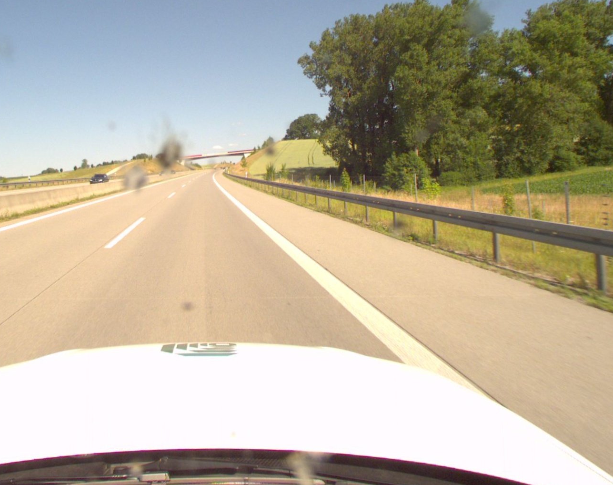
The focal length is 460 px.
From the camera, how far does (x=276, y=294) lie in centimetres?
591

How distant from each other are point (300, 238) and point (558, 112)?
92910 mm

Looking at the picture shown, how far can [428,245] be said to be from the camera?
10029mm

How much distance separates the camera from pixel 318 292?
6.16 metres

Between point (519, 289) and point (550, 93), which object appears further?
point (550, 93)

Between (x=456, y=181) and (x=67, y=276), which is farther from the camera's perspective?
(x=456, y=181)

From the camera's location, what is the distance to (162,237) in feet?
33.8

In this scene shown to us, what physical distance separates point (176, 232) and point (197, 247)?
216 centimetres

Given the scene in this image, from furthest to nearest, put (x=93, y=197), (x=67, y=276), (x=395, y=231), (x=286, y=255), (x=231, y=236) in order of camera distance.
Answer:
(x=93, y=197) > (x=395, y=231) > (x=231, y=236) > (x=286, y=255) > (x=67, y=276)

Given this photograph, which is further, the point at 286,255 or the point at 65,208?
the point at 65,208

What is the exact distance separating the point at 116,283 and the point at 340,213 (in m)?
10.4

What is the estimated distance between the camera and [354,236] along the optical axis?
1117 centimetres

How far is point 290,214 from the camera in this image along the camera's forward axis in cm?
1632

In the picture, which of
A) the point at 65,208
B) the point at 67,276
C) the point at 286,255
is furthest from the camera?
the point at 65,208

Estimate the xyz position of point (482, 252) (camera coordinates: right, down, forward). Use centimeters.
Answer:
(294, 9, 932)

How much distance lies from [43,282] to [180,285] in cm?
197

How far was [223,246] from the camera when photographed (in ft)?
30.6

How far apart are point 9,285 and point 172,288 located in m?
2.21

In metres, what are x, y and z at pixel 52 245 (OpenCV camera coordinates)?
(-5.28, 0.15, 8.85)

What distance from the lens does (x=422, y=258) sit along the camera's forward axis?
8664 mm

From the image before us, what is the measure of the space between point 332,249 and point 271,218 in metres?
6.03

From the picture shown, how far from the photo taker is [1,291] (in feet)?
17.6

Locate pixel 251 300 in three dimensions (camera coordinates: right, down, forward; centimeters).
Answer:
(-68, 67, 560)
